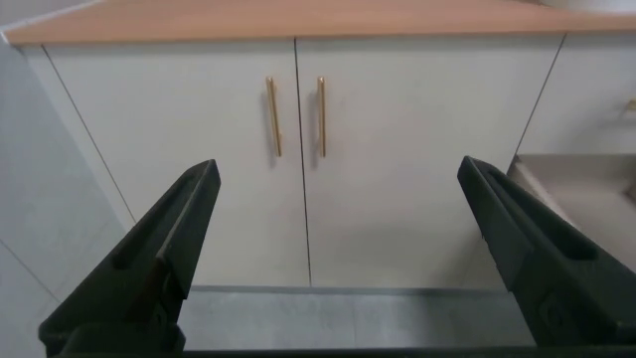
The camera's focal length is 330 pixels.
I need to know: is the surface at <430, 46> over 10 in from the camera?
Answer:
yes
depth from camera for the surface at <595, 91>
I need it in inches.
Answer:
Roughly 20.6 in from the viewpoint.
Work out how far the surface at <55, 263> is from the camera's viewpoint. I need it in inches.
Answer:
23.2 in from the camera.
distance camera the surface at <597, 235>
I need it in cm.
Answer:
Around 68.1 cm.
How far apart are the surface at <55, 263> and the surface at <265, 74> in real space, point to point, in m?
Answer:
About 0.519 m apart.
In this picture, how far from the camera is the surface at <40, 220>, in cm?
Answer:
55.9 cm or so.
